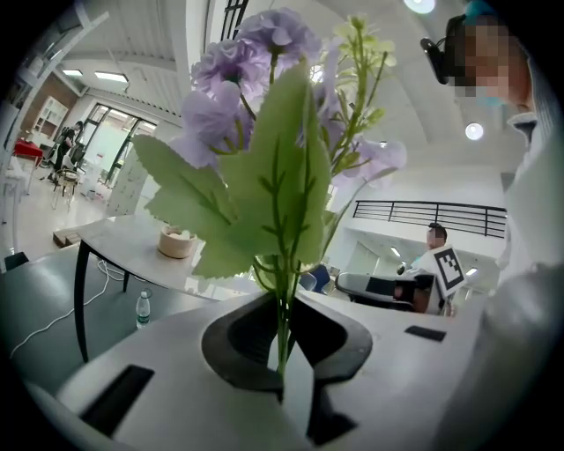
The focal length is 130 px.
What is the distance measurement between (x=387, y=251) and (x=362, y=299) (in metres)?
7.330

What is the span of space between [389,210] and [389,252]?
7.635ft

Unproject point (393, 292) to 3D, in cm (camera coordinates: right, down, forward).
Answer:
(15.0, 9.1, 13.6)

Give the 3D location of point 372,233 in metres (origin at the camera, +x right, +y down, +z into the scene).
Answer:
(3.860, 0.343, 5.024)

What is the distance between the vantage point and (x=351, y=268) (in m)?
6.026

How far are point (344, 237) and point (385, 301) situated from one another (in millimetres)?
6033

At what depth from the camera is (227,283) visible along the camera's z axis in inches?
20.41

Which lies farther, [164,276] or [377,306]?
[164,276]

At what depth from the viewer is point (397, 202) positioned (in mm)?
4185

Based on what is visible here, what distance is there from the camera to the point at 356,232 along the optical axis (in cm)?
586.8

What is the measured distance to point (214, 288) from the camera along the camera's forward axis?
1.441 feet

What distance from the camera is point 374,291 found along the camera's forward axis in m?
0.147

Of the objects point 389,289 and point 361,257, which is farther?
point 361,257

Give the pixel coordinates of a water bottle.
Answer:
(144, 308)

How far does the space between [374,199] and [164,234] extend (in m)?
6.511

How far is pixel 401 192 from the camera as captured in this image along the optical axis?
4099 millimetres

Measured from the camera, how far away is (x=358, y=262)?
621.7 centimetres
